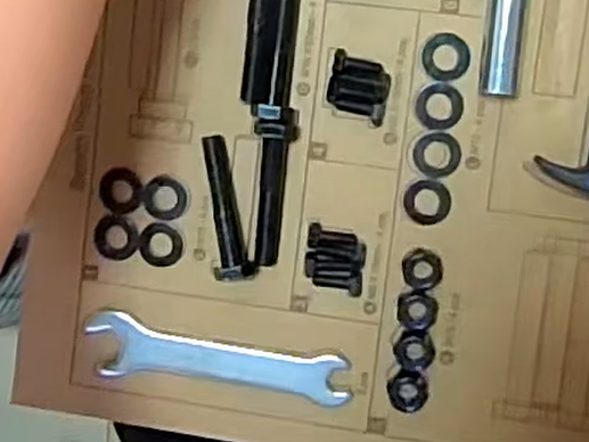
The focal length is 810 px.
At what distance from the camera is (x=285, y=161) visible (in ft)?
1.125

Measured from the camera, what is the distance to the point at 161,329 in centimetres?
35.9

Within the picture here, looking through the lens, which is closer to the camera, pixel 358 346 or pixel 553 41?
pixel 553 41

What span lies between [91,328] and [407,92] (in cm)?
17.2

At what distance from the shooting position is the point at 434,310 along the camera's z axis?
0.345m

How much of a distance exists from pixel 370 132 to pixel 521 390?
0.124m

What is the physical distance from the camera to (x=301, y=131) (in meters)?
0.341

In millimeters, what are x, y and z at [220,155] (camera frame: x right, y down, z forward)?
(-31, -29, 343)

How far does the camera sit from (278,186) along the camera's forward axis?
13.53 inches

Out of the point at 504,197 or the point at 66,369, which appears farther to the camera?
the point at 66,369

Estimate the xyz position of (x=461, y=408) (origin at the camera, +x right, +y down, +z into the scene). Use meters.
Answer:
(0.071, 0.077, 0.351)

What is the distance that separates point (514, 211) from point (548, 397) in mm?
79

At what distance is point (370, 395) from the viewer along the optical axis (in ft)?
1.165

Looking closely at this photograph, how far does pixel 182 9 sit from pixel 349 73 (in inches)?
2.97

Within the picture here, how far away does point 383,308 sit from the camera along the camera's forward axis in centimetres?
35.0

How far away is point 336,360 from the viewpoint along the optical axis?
35.2 centimetres

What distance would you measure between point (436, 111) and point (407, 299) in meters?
0.080

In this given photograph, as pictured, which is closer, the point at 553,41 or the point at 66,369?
the point at 553,41

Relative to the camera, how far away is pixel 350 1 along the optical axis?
1.073 ft

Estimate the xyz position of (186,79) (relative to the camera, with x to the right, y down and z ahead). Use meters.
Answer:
(-0.046, -0.061, 0.343)

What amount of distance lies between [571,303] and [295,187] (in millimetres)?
123
